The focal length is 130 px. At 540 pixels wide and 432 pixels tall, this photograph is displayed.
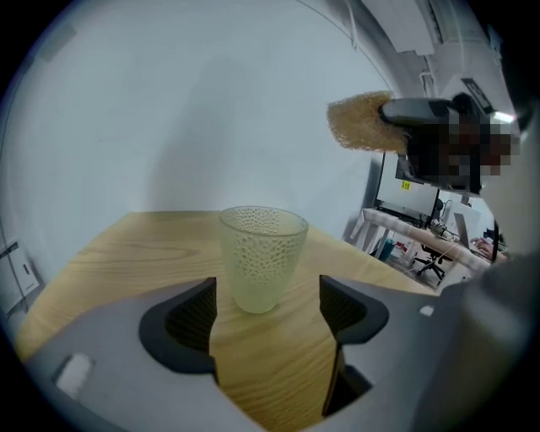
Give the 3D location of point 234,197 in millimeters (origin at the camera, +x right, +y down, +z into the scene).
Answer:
(-124, -65, 451)

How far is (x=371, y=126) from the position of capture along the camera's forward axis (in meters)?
0.096

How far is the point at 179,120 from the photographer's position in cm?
28.9

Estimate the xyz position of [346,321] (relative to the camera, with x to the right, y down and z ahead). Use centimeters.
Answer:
(5.3, 7.4, 6.4)

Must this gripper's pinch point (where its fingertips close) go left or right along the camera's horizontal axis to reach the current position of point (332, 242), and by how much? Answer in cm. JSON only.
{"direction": "right", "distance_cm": 15.3}

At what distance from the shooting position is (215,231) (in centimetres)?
28.6

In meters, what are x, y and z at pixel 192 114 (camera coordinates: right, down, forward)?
(-0.237, -0.313, 0.300)

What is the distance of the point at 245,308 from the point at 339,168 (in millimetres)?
757

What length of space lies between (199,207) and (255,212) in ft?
1.187

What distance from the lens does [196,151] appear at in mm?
346

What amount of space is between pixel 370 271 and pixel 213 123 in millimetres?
566

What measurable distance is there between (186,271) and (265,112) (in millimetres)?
520

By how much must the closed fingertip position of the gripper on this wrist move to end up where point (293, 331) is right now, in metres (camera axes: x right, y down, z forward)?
(0.015, 0.057, -0.015)

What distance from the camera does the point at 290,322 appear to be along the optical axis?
104 millimetres

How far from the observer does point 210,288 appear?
0.089m

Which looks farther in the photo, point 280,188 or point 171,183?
point 280,188

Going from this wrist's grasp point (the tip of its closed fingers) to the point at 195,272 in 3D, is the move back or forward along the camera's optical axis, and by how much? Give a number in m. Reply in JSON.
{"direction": "forward", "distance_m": 0.043}

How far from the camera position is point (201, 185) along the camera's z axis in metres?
0.387

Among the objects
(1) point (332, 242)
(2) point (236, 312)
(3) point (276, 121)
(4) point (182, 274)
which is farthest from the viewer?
(3) point (276, 121)

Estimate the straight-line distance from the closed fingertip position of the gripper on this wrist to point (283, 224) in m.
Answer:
0.047

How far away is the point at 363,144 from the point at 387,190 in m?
0.901

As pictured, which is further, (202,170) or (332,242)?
(202,170)

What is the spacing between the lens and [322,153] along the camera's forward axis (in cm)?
55.6

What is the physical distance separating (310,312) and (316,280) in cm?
5.8

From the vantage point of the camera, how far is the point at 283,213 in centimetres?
12.3

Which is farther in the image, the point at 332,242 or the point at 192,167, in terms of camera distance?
the point at 192,167

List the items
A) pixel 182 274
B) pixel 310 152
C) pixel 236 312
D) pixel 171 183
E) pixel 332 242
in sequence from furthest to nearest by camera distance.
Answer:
pixel 310 152 → pixel 171 183 → pixel 332 242 → pixel 182 274 → pixel 236 312
